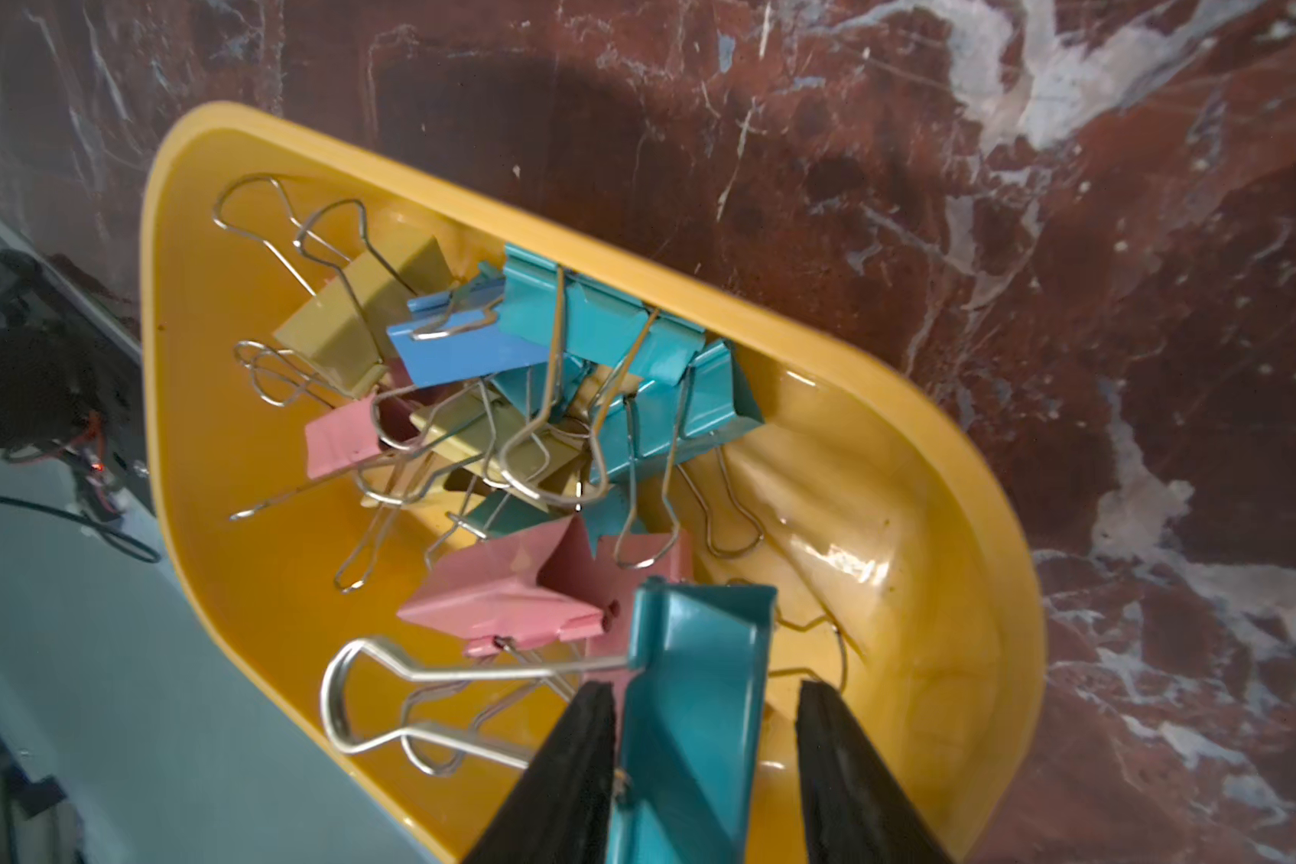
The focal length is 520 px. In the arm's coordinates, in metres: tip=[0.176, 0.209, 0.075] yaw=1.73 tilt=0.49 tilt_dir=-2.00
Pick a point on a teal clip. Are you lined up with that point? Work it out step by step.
Teal clip: at (698, 740)
Spot straight below the gripper: (704, 702)
Error right in the picture ≈ 0.003 m
Error up in the picture ≈ 0.001 m
Picture right, in the arm's axes = (cos(yaw), sin(yaw)) = (cos(1.73), sin(1.73)) = (-0.159, 0.987)
Picture up, in the arm's axes = (-sin(yaw), cos(yaw)) = (-0.987, -0.159)
Move = error right × picture right + error up × picture up = 0.003 × (-0.159, 0.987) + 0.001 × (-0.987, -0.159) = (-0.001, 0.003) m
Goal = tip + move = (0.176, 0.209) + (-0.001, 0.003) = (0.175, 0.212) m
Distance to move = √((-0.001)² + 0.003²) = 0.003 m
Lined up (within 0.02 m)? 0.003 < 0.02, so yes
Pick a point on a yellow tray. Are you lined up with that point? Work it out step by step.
Yellow tray: at (206, 391)
Spot straight below the gripper: (704, 702)
Error right in the picture ≈ -0.187 m
Error up in the picture ≈ 0.037 m
Picture right, in the arm's axes = (cos(yaw), sin(yaw)) = (cos(1.73), sin(1.73)) = (-0.159, 0.987)
Picture up, in the arm's axes = (-sin(yaw), cos(yaw)) = (-0.987, -0.159)
Move = error right × picture right + error up × picture up = -0.187 × (-0.159, 0.987) + 0.037 × (-0.987, -0.159) = (-0.007, -0.190) m
Goal = tip + move = (0.176, 0.209) + (-0.007, -0.190) = (0.169, 0.019) m
Distance to move = √((-0.007)² + (-0.190)²) = 0.190 m
Lined up (within 0.02 m)? 0.190 ≥ 0.02, so no
